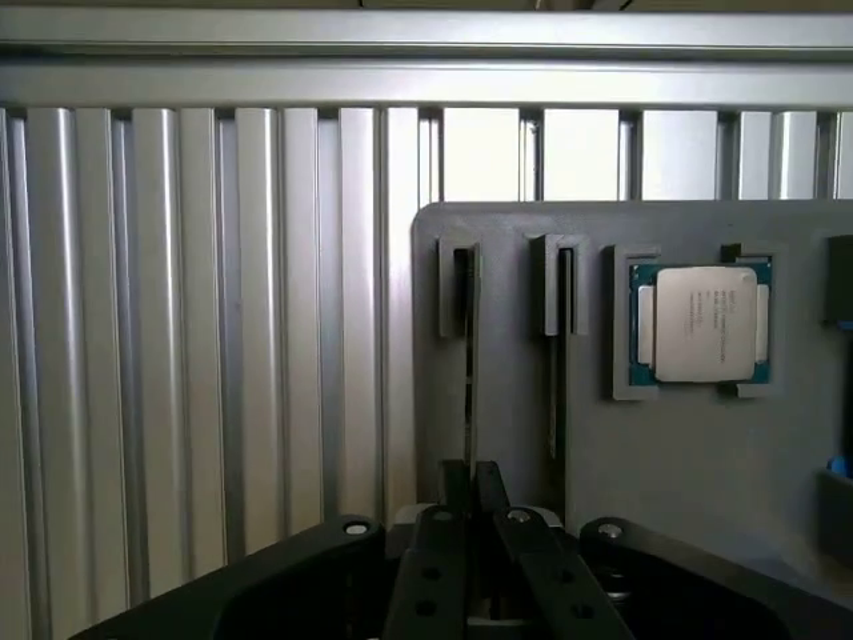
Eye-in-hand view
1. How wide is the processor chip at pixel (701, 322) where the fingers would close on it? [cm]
It measures about 3.8 centimetres.
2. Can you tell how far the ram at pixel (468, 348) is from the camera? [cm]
It's 19.8 centimetres away.
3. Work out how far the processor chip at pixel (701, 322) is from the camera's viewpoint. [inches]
About 7.4 inches from the camera.
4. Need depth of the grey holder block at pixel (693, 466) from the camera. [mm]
Roughly 206 millimetres.
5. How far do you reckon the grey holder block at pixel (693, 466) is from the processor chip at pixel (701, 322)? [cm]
The distance is about 6.0 centimetres.
